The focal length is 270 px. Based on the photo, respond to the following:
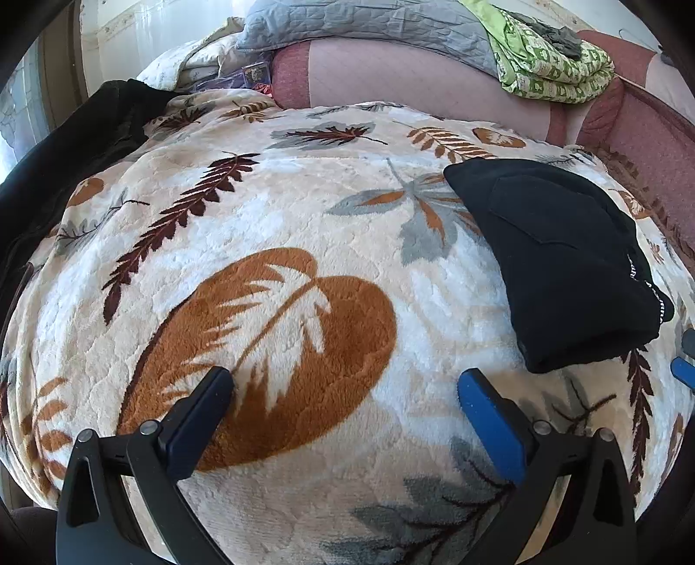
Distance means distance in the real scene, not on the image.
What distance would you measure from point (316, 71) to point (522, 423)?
0.648 meters

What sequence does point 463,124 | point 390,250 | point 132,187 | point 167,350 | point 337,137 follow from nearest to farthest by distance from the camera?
1. point 167,350
2. point 390,250
3. point 132,187
4. point 337,137
5. point 463,124

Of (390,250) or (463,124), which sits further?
(463,124)

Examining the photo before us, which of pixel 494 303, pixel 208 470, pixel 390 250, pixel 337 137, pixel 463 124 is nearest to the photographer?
pixel 208 470

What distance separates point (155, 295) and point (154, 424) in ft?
0.323

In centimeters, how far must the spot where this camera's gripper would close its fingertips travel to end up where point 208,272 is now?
9.6

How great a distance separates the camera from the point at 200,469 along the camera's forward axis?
0.078 meters

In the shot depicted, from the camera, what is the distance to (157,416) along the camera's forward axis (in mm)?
89

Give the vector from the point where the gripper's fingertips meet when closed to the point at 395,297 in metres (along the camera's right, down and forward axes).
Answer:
(0.026, -0.032, 0.008)

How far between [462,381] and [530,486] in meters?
0.061

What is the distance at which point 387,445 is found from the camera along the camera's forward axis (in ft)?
0.295

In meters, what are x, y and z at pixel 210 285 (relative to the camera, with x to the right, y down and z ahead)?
(-0.078, -0.004, 0.139)

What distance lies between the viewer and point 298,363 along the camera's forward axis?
112mm

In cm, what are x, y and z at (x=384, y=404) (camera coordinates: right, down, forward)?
(1.5, 4.6, 10.1)

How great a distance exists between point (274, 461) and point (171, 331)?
3.33 inches

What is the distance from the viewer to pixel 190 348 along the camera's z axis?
11.3cm

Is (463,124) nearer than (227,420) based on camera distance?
No

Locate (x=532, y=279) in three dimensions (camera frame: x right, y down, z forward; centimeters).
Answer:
(8.9, -0.6, 10.5)

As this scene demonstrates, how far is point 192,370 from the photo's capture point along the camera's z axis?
0.105 m

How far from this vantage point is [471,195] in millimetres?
178

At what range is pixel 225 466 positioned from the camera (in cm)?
8.0

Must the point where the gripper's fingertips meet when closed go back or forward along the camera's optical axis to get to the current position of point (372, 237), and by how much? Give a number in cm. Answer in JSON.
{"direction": "forward", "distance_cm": 4.2}

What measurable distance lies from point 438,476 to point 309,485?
4.9 cm

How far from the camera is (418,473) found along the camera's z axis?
0.082 metres

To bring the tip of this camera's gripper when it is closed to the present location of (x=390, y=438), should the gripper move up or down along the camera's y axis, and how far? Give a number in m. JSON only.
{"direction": "down", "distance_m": 0.022}

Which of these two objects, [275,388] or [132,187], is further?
[132,187]

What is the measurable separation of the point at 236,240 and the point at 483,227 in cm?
16.7
